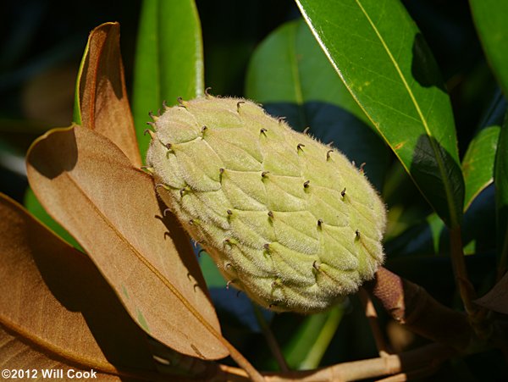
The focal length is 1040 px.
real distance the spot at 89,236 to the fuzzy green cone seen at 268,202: 5 centimetres
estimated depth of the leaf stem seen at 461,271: 34 centimetres
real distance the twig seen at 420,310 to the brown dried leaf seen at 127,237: 10 centimetres
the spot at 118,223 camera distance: 31 centimetres
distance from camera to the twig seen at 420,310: 34 centimetres
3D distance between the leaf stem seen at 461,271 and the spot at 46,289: 13 centimetres
